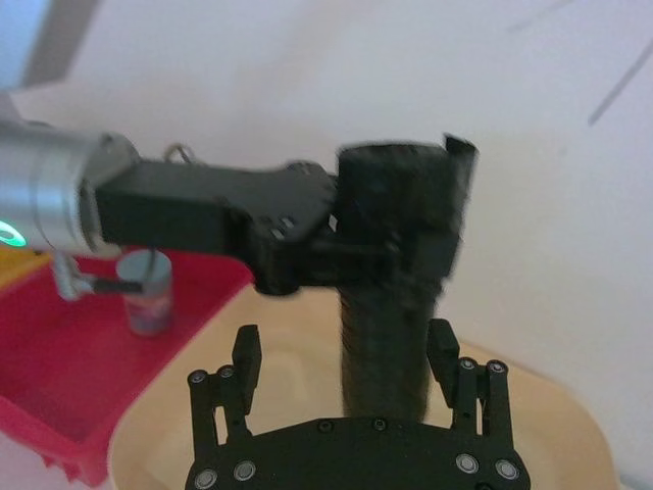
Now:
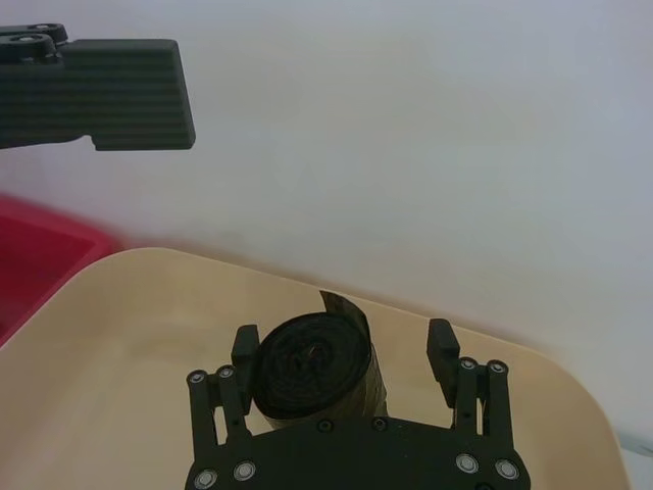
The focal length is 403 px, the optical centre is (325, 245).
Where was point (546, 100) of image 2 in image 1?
[566, 219]
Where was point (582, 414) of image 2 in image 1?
[587, 436]
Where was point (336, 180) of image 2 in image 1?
hidden
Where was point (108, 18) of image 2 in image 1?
[312, 140]
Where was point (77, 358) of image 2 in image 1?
[231, 345]
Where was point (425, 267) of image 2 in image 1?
[480, 316]
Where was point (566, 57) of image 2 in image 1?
[578, 198]
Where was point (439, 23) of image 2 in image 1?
[508, 171]
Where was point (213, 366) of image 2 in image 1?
[317, 369]
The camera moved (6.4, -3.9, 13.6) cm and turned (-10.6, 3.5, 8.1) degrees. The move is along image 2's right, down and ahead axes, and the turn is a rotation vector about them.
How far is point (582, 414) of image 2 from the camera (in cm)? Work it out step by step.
In image 1: (587, 436)
Lens distortion: small
Corrected for the turn = (587, 436) rotated by (10.6, -3.5, -8.1) degrees = (557, 314)
Disparity in y = 314 - 414 = -100 px
Pixels from centre = 314 - 245 = 69 px
Depth = (focal length · move down - pixels from centre · move ahead) / disparity = (403 · (-3.9) - 69 · 13.6) / (-100) = (-1571.7 - 938.4) / (-100) = -2510.1 / (-100) = 25.1 cm
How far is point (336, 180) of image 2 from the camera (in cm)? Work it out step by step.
In image 1: hidden, so can't triangulate
Depth by eye ≈ 24.0 cm
